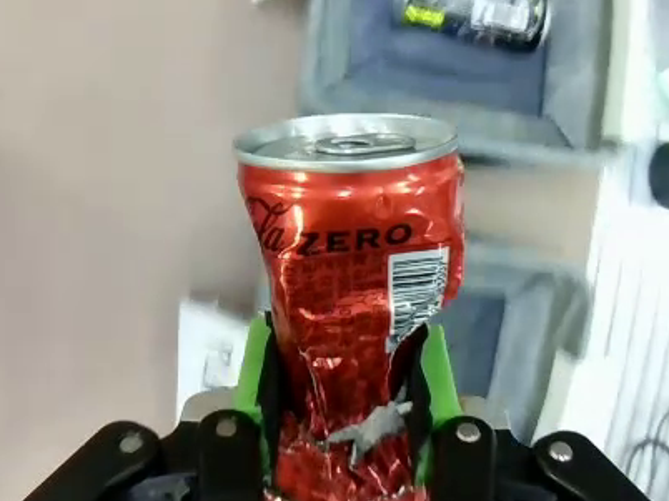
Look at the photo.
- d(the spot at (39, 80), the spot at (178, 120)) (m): 0.117
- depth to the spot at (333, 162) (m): 0.115
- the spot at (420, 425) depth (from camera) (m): 0.121
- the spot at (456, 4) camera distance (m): 0.455
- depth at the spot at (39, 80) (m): 0.417
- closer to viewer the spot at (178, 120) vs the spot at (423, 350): spot at (423, 350)
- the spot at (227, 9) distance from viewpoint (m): 0.447
